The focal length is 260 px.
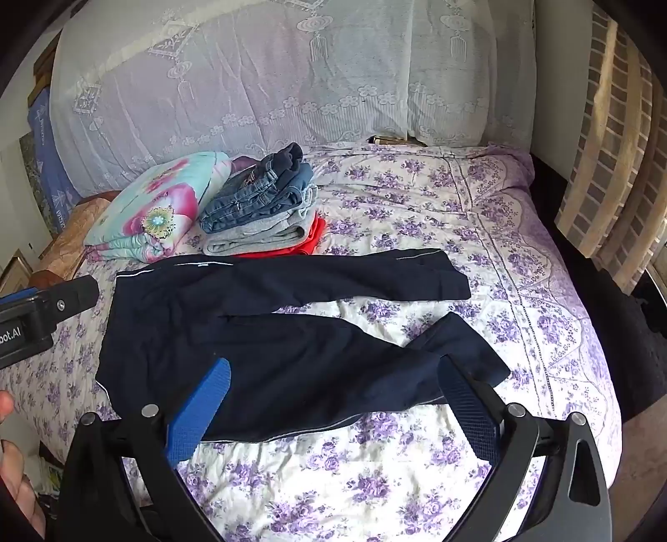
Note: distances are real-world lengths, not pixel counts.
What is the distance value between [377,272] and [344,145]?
17.17 inches

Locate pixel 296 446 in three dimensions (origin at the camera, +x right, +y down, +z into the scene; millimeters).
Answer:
(-49, 212, 284)

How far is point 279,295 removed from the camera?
43.4 centimetres

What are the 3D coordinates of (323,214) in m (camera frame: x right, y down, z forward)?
(-0.027, -0.176, 0.636)

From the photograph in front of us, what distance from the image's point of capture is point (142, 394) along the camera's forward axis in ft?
1.034

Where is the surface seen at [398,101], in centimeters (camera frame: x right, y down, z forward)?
(17.7, -49.7, 55.3)

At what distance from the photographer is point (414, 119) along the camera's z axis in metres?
0.597

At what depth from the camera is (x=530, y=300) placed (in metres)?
0.420

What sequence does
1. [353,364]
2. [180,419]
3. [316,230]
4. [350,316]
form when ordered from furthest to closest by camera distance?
[316,230] → [350,316] → [353,364] → [180,419]

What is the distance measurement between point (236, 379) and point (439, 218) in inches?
22.93

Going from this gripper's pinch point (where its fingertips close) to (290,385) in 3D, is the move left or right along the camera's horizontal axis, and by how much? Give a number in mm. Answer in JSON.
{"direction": "left", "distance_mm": 62}

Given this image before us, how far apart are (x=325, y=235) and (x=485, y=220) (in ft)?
1.456

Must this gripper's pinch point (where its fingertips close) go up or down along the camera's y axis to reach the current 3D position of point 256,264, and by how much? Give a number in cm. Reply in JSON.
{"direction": "up", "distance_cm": 7.2}

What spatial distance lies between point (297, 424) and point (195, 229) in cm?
57.4

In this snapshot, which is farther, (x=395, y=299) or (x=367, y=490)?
(x=395, y=299)

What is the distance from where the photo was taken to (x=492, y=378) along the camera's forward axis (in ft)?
1.002

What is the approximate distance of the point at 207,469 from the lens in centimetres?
25.2

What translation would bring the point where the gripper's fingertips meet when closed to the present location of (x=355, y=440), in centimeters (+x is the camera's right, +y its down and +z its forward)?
(2.8, 17.1, 16.4)

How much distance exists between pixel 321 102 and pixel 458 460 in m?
0.849

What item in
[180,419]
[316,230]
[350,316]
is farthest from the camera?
[316,230]

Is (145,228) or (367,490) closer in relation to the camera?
(367,490)

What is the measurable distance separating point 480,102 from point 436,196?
0.359 metres

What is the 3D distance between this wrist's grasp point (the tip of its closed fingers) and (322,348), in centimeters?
26.0

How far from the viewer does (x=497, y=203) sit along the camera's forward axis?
23.19 inches

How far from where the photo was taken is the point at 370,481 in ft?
0.815

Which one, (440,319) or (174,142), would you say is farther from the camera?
(174,142)

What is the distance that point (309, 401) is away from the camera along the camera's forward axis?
0.319m
